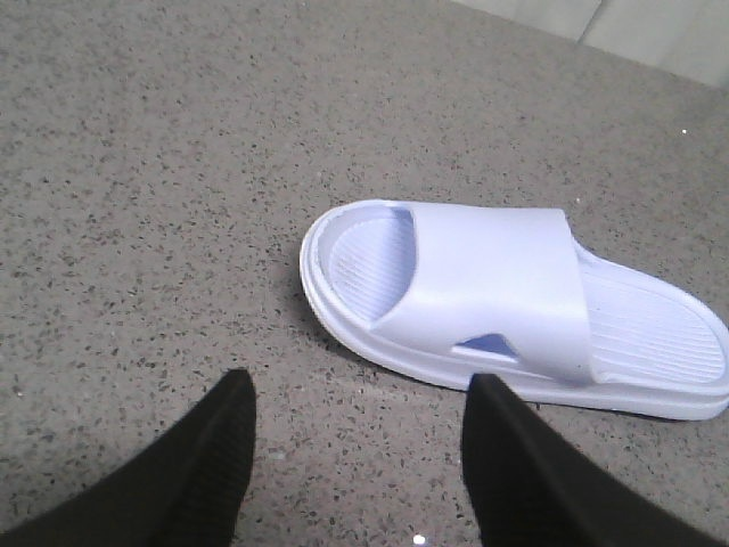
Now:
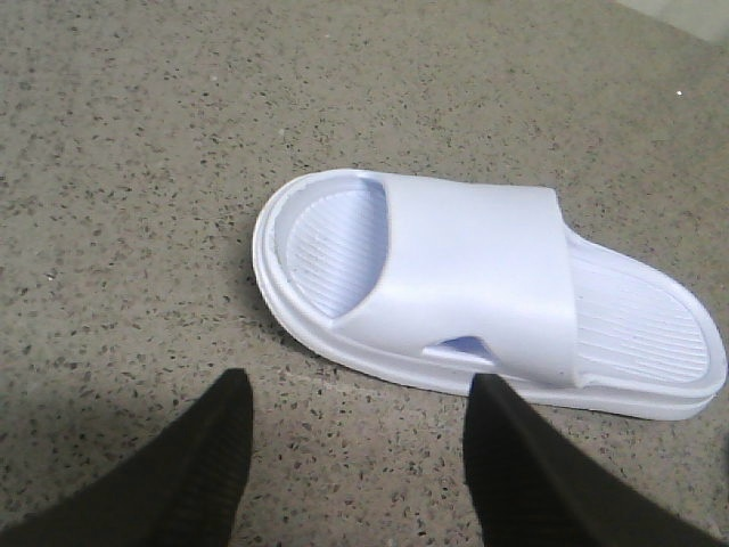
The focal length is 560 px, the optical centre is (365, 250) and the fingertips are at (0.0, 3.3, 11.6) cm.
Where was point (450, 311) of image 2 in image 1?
[474, 313]
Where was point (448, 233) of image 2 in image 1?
[468, 247]
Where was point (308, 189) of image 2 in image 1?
[345, 216]
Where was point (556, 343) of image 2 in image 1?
[573, 344]
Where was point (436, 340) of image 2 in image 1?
[463, 338]
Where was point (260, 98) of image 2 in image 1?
[299, 147]
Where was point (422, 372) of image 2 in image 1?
[452, 370]
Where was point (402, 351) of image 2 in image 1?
[433, 350]
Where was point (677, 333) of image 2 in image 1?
[693, 340]
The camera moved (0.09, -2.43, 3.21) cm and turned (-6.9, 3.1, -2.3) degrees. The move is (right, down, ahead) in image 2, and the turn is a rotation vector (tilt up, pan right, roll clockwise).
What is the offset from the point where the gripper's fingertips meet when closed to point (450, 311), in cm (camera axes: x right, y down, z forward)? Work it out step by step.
Match in image 1: (474, 313)
Lens distortion: small
Corrected for the turn = (474, 313) rotated by (6.9, -3.1, 2.3) degrees = (441, 249)
Shift in y = 249 - 311 = -62 px
Pixels from centre = 249 - 250 = -1 px
Depth = (focal length × move down - pixels from centre × move ahead) / shift = (560 × (-2.43) - (-1) × 3.21) / (-62) = (-1360.8 - (-3.21)) / (-62) = -1357.59 / (-62) = 21.9 cm
Right of the camera = (x - centre x) × depth / focal length = (450 - 365) × 21.9 / 560 = 3.3 cm
Down from the camera = (y - centre y) × depth / focal length = (311 - 250) × 21.9 / 560 = 2.4 cm
Offset = (right, down, depth) - fingertips = (3.3, 2.4, 21.9) - (0.0, 3.3, 11.6) = (3.3, -0.9, 10.3) cm
Between the fingers? no
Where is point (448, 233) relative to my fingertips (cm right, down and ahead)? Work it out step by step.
Match in image 1: (468, 247)
Lens distortion: small
Corrected for the turn = (468, 247) rotated by (6.9, -3.1, 2.3) degrees = (439, 183)
Shift in y = 183 - 233 = -50 px
Pixels from centre = 183 - 250 = -67 px
Depth = (focal length × move down - pixels from centre × move ahead) / shift = (560 × (-2.43) - (-67) × 3.21) / (-50) = (-1360.8 - (-215.07)) / (-50) = -1145.73 / (-50) = 22.9 cm
Right of the camera = (x - centre x) × depth / focal length = (448 - 365) × 22.9 / 560 = 3.4 cm
Down from the camera = (y - centre y) × depth / focal length = (233 - 250) × 22.9 / 560 = -0.7 cm
Offset = (right, down, depth) - fingertips = (3.4, -0.7, 22.9) - (0.0, 3.3, 11.6) = (3.4, -4.0, 11.3) cm
Between the fingers? no
